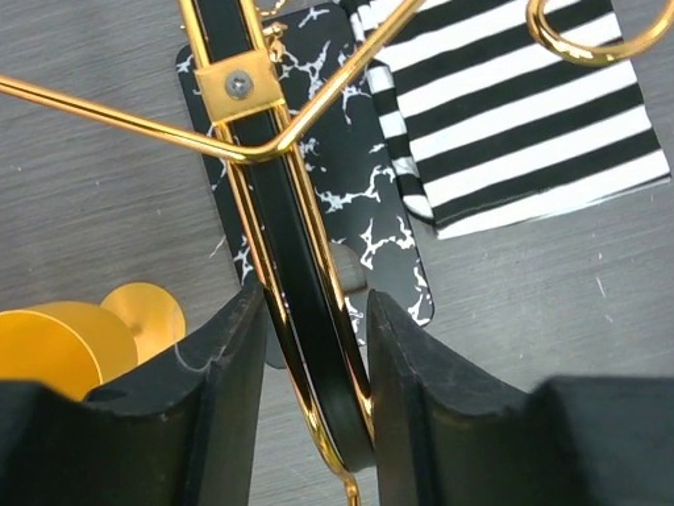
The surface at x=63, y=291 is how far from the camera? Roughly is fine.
About 42 centimetres.

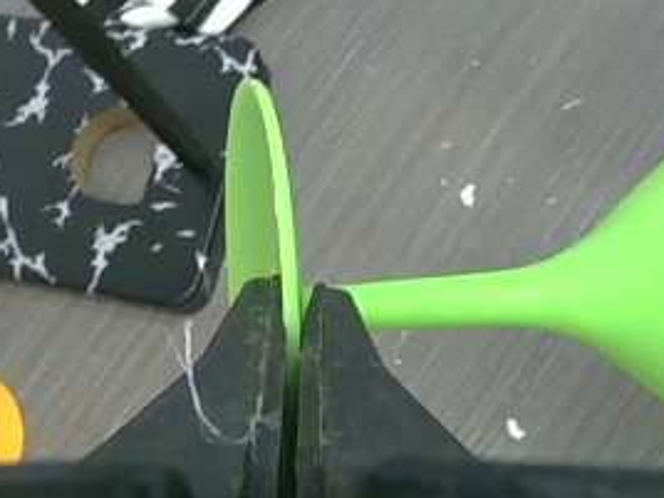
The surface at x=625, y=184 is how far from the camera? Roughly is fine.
About 43 centimetres.

